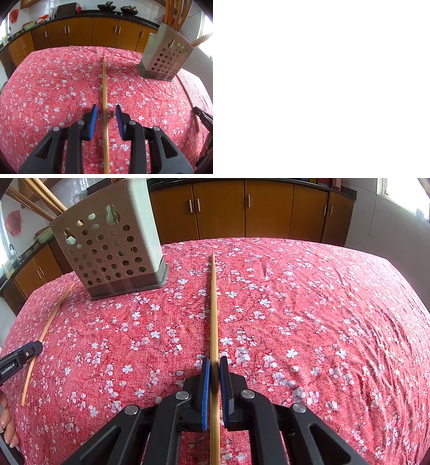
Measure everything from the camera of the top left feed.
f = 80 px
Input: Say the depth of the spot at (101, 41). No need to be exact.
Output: about 114 centimetres
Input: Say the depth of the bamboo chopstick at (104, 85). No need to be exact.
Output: about 16 centimetres
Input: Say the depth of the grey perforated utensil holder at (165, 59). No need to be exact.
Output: about 15 centimetres
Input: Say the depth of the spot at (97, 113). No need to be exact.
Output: about 12 centimetres
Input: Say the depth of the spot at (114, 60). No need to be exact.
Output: about 22 centimetres
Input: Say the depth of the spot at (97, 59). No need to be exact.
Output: about 22 centimetres
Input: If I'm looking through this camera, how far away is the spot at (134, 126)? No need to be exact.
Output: about 7 centimetres
